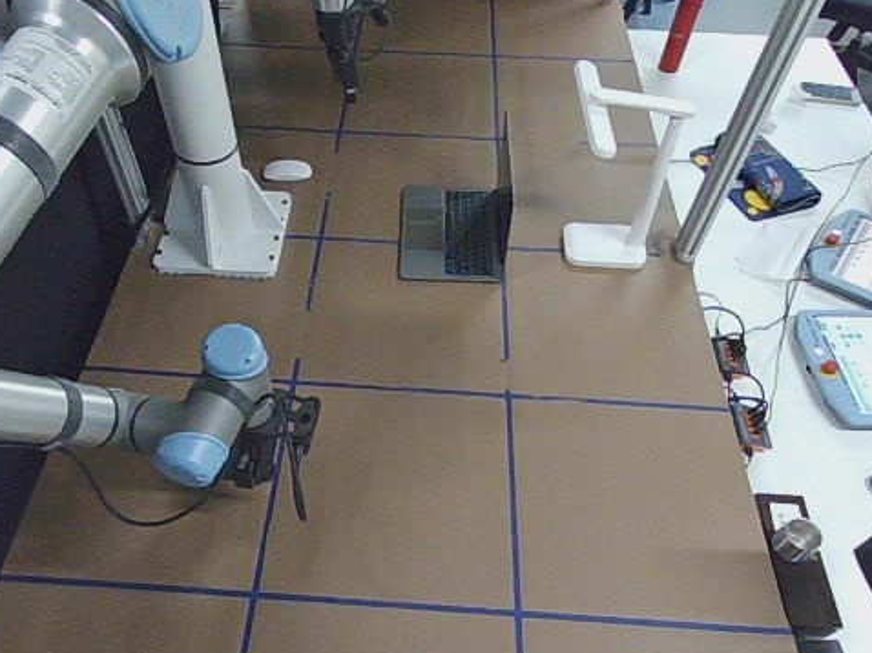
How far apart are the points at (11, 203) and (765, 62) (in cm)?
116.2
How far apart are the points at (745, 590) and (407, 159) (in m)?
1.185
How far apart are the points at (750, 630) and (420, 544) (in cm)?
50.0
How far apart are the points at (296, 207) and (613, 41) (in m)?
1.161
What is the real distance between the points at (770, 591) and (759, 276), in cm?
84.3
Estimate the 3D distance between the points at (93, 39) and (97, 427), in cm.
40.7
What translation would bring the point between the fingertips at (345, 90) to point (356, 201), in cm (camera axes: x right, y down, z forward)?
1.7, 18.3, 15.9
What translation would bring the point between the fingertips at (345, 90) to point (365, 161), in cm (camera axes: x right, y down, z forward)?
3.6, 6.2, 23.4
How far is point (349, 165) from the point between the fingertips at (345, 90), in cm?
24.5
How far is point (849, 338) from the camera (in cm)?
142.0
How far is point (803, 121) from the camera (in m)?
1.928
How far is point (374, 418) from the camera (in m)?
1.207
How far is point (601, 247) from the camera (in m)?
1.436
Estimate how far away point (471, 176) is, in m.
1.613
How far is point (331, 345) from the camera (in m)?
1.308
